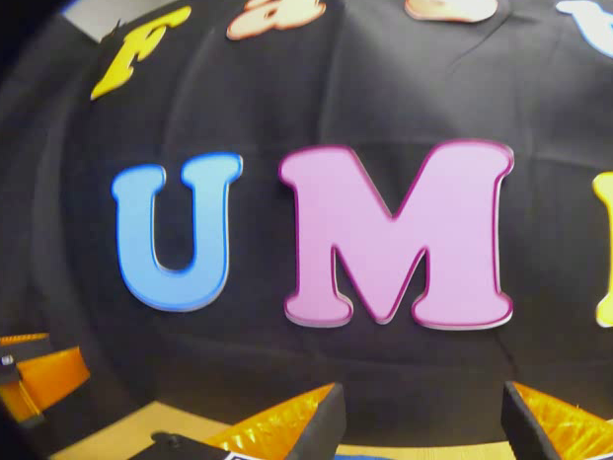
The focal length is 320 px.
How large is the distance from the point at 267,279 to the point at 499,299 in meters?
0.395

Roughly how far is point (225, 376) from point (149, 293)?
258 millimetres

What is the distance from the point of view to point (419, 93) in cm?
49.8

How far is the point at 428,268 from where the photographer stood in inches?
17.97

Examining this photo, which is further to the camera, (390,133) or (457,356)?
(390,133)

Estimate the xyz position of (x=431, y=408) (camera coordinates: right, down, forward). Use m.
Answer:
(0.199, 0.365, 0.452)

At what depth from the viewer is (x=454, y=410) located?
43.8 centimetres

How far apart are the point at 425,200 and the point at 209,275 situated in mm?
419

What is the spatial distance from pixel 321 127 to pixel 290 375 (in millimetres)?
509

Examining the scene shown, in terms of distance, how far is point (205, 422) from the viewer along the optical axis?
624mm

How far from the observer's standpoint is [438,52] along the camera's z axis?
1.653 feet

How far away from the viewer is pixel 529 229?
0.415 m

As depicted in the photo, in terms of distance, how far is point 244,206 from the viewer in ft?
1.889

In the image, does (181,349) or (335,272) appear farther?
(181,349)

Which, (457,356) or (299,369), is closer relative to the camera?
(457,356)

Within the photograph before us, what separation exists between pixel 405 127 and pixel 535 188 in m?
0.253

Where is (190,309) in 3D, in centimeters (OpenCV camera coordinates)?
(-24.9, 17.0, 60.1)

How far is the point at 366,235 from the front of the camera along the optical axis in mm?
494

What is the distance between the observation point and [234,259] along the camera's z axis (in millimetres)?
574

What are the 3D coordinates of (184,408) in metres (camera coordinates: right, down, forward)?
(-0.360, 0.475, 0.646)

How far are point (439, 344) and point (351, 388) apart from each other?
0.187 m
